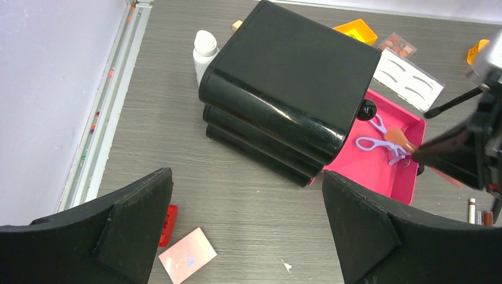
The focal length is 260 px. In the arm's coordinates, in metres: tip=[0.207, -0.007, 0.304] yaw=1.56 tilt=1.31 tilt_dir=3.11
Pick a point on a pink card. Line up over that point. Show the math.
Pink card: pixel (190, 252)
Where the gripper would land: (235, 231)
Error right in the image ≈ -0.068 m
Error up in the image ≈ -0.032 m
Image right, in the arm's axes = (cos(yaw), sin(yaw)) = (cos(1.56), sin(1.56)) = (0.011, 1.000)
Image up, in the arm's axes = (-sin(yaw), cos(yaw)) = (-1.000, 0.011)
Move = error right × image right + error up × image up = -0.068 × (0.011, 1.000) + (-0.032) × (-1.000, 0.011) = (0.031, -0.068) m
Goal = tip + move = (0.207, -0.007) + (0.031, -0.068) = (0.238, -0.075) m
Length of the move = √(0.031² + (-0.068)²) = 0.075 m
Already lined up (within 0.02 m)? 0.075 ≥ 0.02, so no
